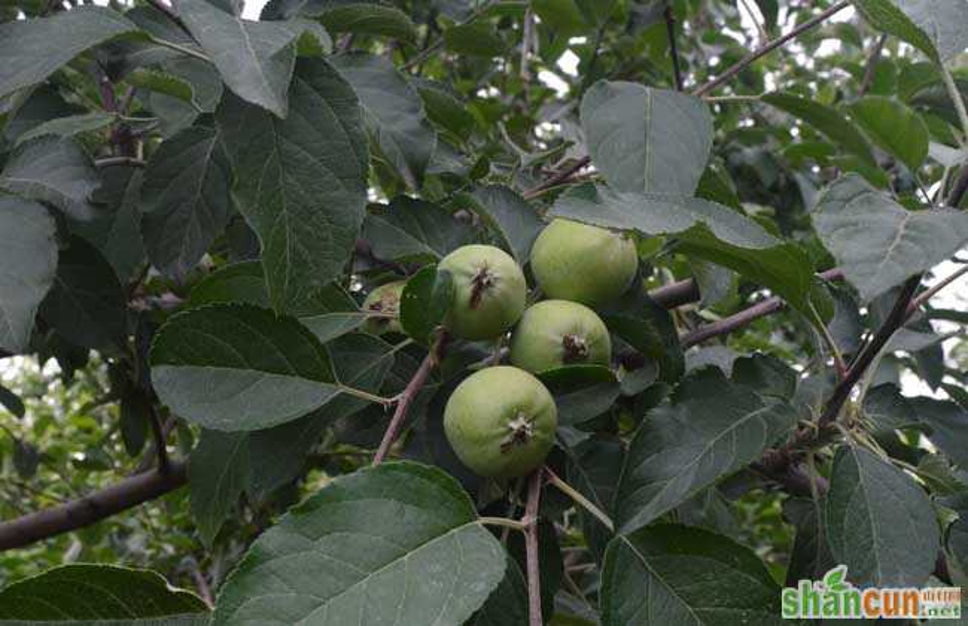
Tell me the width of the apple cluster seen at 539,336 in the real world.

About 8.7 cm across.

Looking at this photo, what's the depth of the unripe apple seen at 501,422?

That's 47.2 cm.

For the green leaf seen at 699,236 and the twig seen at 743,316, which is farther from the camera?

My answer is the twig.

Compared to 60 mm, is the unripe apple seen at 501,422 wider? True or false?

False.

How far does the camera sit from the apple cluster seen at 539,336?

It's 50.8 cm away.

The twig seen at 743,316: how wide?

roughly 0.7 cm

